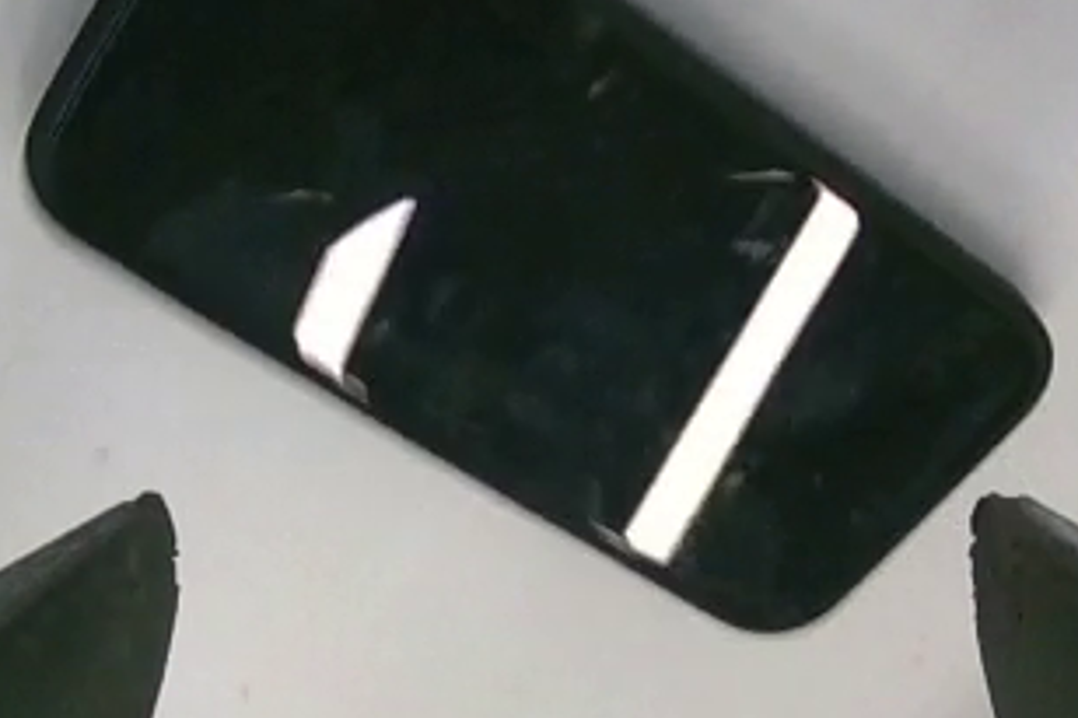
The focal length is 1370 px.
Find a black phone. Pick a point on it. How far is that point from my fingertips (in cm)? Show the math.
Where the fingertips would meet: at (565, 534), depth ≈ 14.9 cm
Black phone: at (348, 113), depth ≈ 19.7 cm
Forward = object depth - fingertip depth = 19.7 - 14.9 = 4.8 cm
Right of the fingertips ≈ -3.2 cm
Down from the fingertips ≈ -5.5 cm
Straight-line distance = √(forward² + right² + down²) = √(4.8² + (-3.2)² + (-5.5)²) = 8.0 cm
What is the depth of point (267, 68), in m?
0.193
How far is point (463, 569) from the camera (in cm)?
24.3
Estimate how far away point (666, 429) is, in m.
0.225
